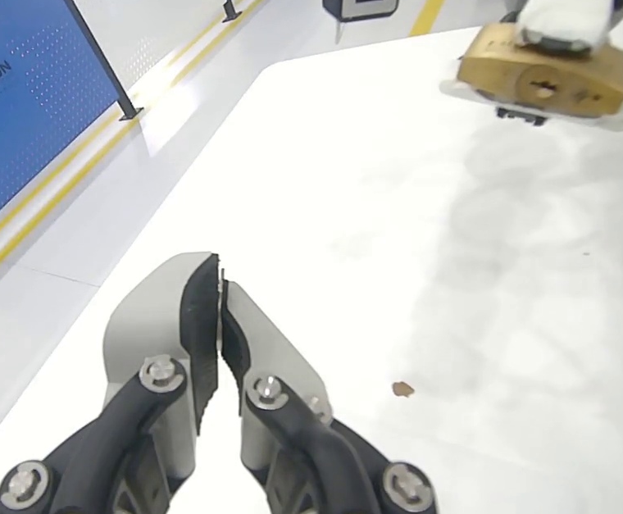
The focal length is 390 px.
**Question:** How much distance separates the camera from the spot at pixel 375,340 in m?
**Answer:** 0.31

**Question:** Along the viewing direction, how far away is the spot at pixel 205,26 in m?
**Answer:** 3.07

**Question:** For this photo, is the spot at pixel 271,0 or the spot at pixel 89,202 closer to the camera?
**Answer:** spot at pixel 89,202

**Question:** Which sits in front relative to the camera, the spot at pixel 3,247 or the spot at pixel 184,86?
**Answer:** spot at pixel 3,247

